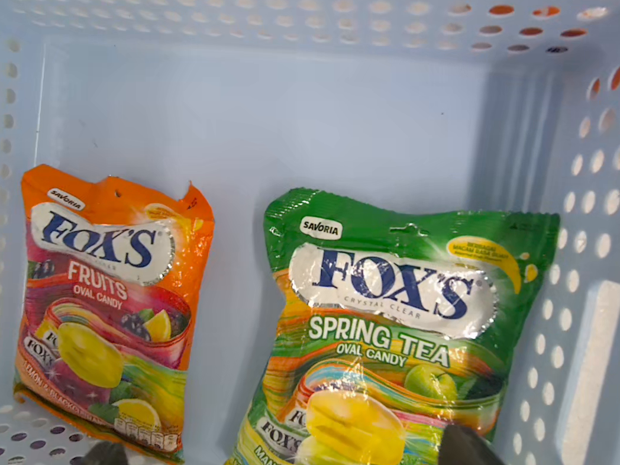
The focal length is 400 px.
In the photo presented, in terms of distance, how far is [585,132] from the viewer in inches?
7.12

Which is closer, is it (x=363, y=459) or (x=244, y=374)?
(x=363, y=459)

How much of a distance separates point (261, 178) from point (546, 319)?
0.15 meters

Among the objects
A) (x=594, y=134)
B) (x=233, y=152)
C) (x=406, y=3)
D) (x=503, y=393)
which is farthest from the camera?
(x=233, y=152)

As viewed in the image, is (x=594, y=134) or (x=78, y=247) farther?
(x=78, y=247)

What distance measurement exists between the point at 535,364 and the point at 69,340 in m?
0.25

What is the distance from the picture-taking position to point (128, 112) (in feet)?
0.76

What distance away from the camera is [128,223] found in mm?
205

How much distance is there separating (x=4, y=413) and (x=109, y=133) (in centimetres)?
17.6

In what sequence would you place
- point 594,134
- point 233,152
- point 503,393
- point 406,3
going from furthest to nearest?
1. point 233,152
2. point 503,393
3. point 594,134
4. point 406,3

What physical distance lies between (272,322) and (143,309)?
7.2 centimetres

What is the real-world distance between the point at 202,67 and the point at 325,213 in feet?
0.36

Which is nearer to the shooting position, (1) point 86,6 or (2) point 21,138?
(1) point 86,6

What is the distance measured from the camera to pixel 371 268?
19.2 centimetres

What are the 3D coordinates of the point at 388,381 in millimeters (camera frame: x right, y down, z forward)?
(36, 67, 199)

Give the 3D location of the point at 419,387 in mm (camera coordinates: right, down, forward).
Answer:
(50, 68, 197)

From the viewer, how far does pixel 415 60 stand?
206 mm

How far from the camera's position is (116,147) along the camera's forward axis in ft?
0.76

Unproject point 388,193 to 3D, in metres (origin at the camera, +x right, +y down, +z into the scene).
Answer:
(0.040, -0.019, 0.216)

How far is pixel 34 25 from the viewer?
0.717 feet

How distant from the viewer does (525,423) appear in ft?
0.64

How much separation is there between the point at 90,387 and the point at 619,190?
10.38 inches

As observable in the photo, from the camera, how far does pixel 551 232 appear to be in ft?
0.61
